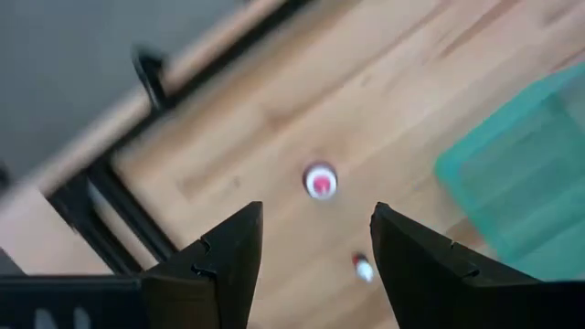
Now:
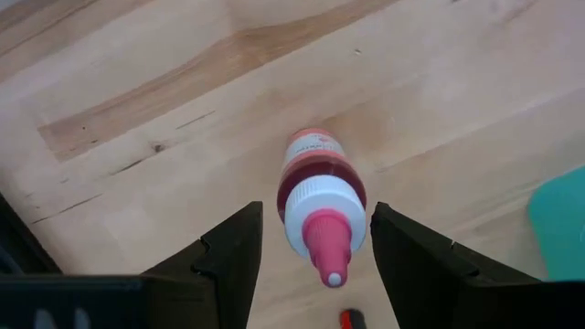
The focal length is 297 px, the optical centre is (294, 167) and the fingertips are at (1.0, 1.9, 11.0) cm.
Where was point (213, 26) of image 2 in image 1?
[255, 119]
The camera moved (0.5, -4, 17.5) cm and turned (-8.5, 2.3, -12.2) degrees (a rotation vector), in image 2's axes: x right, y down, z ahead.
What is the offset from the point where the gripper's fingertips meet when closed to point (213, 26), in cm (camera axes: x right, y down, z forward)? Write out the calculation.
In image 1: (255, 119)
Lens distortion: small
Corrected for the turn = (255, 119) rotated by (8.5, -2.3, 12.2) degrees = (258, 63)
Parallax in x = 258 - 213 = 45 px
Pixels from centre = 258 - 294 = -36 px
Depth = (focal length · move right - pixels from centre · move ahead) / parallax = (297 · 0.5 - (-36) · 17.5) / 45 = (148.5 - (-630)) / 45 = 778.5 / 45 = 17.3 cm
Right of the camera = (x - centre x) · depth / focal length = (213 - 294) · 17.3 / 297 = -4.7 cm
Down from the camera = (y - centre y) · depth / focal length = (26 - 167) · 17.3 / 297 = -8.2 cm
From the fingertips = (right, down, depth) - fingertips = (-4.7, -8.2, 17.3) - (1.0, 1.9, 11.0) = (-5.7, -10.1, 6.3) cm
Between the fingers? no
